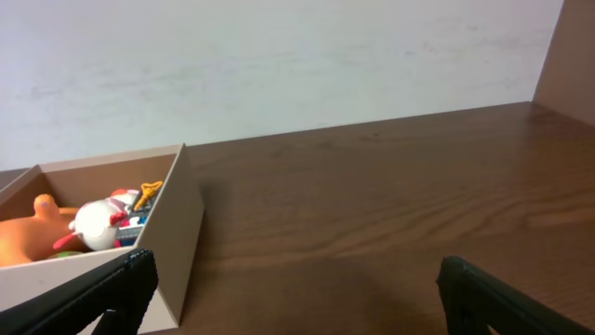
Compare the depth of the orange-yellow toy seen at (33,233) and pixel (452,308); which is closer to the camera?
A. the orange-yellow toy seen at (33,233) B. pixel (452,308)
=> B.
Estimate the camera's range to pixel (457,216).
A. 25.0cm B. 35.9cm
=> B.
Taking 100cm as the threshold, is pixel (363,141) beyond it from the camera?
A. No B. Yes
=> A.
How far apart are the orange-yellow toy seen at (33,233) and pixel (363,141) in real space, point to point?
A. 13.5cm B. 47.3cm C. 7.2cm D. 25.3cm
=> B.
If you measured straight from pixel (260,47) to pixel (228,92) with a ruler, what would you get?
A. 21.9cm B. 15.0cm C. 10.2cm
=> C.
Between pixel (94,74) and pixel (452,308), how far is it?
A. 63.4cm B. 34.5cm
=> A.
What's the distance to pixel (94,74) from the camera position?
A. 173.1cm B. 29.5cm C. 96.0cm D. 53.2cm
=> D.
